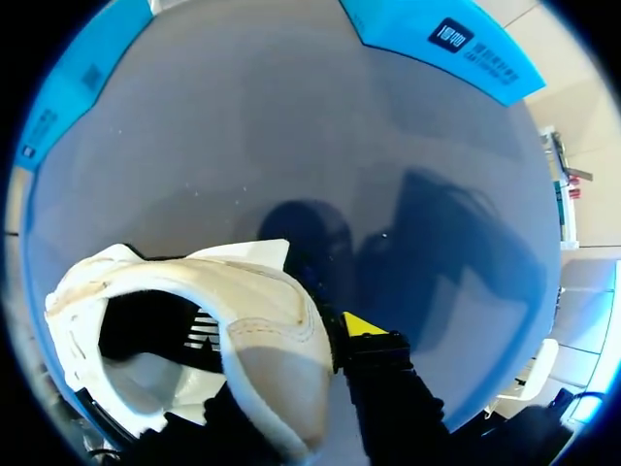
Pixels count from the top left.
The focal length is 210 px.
How much is the distance from the spot at pixel (274,198) to the spot at pixel (385,162)? (in cm) Answer in JSON.
=> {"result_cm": 10}
How much distance separates the camera from the spot at pixel (431,143)? (in cm) Answer in JSON.
=> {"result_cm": 18}
How far is the spot at pixel (489,282) away from the spot at pixel (192,94)? (in cm) Answer in JSON.
=> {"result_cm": 40}
Estimate how far the spot at pixel (429,236) lies from the spot at pixel (431,143) in the physical scene. (in cm) Answer in JSON.
=> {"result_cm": 10}
